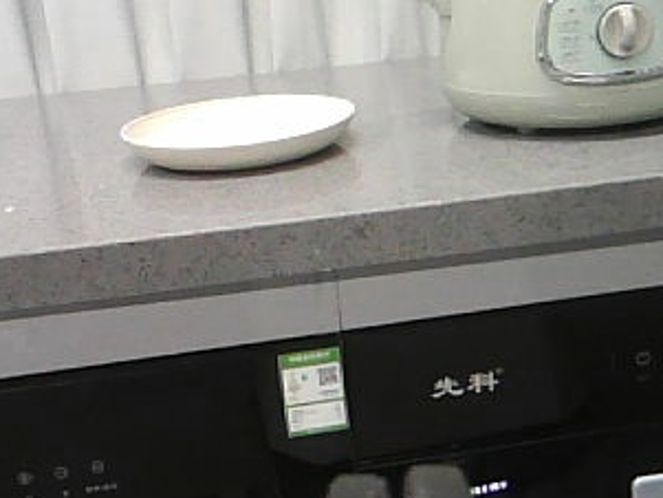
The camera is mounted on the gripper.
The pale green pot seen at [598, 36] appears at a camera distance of 81.4 centimeters.
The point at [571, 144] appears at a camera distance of 85.1 centimeters.
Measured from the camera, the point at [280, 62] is 133.1 centimeters away.
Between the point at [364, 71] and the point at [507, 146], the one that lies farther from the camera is the point at [364, 71].
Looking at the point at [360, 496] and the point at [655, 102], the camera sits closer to the point at [360, 496].
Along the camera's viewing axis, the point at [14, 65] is 131.4 centimeters out.
